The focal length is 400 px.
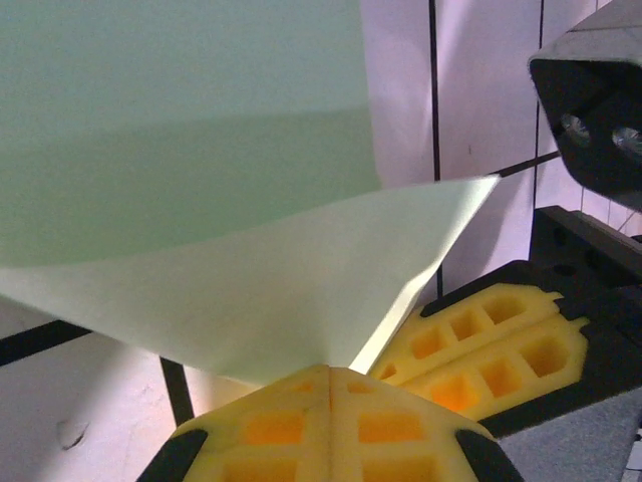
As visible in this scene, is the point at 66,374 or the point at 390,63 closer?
the point at 66,374

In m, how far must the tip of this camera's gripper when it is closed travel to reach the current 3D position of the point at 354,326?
0.02

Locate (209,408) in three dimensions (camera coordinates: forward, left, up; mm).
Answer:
(83, 23, -35)

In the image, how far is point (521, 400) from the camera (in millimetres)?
89

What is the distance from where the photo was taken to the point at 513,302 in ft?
0.38

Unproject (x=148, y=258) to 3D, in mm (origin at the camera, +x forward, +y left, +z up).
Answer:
(67, 29, -3)

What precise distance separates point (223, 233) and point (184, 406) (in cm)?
3.5

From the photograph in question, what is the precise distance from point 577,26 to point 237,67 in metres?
0.08

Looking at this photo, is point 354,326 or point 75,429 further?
point 354,326

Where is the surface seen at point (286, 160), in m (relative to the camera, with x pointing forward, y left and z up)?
(0.089, 0.007, 0.019)

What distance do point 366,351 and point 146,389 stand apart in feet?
0.18

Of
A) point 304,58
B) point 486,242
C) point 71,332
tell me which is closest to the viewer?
point 71,332

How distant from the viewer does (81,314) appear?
0.207 ft

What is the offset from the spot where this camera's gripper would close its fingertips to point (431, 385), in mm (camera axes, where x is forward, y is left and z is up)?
(9, -28, -3)

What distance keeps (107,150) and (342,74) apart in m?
0.06

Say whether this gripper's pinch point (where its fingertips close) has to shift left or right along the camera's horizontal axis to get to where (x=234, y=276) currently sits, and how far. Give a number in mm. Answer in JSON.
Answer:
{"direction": "left", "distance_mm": 17}

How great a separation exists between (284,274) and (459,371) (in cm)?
5.6

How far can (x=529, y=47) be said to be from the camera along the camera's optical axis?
0.587ft

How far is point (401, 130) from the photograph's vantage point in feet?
0.39

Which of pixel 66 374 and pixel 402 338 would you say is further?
pixel 402 338

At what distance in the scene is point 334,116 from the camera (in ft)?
0.32

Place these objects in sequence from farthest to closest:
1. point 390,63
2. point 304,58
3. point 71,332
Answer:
point 390,63, point 304,58, point 71,332

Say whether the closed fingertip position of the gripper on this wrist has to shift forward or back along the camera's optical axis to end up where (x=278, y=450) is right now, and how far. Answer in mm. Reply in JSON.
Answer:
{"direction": "back", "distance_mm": 34}

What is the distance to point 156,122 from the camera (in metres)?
0.07

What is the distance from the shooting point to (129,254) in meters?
0.07

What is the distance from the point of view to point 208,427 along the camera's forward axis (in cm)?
6.5

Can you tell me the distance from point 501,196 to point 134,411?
0.534 ft
